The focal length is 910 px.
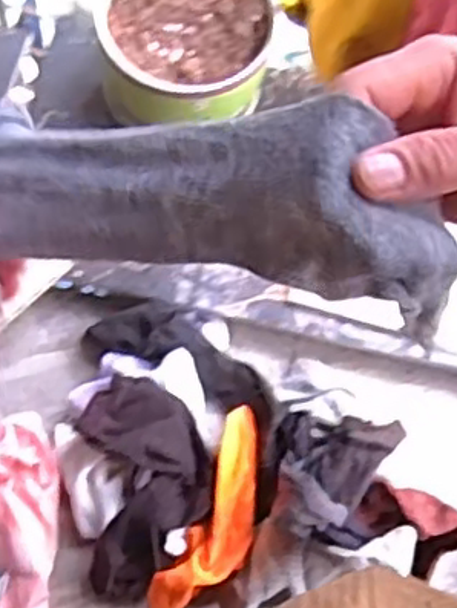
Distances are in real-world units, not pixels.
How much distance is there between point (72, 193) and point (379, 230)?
12.2 centimetres

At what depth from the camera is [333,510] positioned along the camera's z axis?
583 millimetres

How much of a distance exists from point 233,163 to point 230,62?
0.349 m

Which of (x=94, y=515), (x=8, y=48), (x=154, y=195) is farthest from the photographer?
(x=8, y=48)

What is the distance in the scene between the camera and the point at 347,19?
0.648 metres

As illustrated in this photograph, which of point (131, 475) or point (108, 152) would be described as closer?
point (108, 152)

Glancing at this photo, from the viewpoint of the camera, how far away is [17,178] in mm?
368

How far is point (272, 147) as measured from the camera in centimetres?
31.0

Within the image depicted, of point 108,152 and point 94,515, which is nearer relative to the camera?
point 108,152

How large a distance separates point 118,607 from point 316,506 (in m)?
0.168

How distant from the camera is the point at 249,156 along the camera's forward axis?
1.035 ft

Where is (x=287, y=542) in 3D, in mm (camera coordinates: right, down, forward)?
(38, 156, 594)

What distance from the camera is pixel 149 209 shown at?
0.336m

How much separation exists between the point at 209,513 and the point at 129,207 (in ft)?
1.109

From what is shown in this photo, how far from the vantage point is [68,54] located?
29.07 inches

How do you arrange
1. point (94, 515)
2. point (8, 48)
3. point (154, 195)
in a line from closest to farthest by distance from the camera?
1. point (154, 195)
2. point (94, 515)
3. point (8, 48)

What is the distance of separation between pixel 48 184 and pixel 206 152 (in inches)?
2.86

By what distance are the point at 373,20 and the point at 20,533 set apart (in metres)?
0.436

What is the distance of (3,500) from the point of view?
633 mm

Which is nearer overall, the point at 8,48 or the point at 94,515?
the point at 94,515

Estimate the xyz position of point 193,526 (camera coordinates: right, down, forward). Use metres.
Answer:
(-0.024, 0.152, 0.621)

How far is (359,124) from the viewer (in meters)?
0.305

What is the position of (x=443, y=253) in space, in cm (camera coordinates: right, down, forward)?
(7.3, -1.7, 31.2)
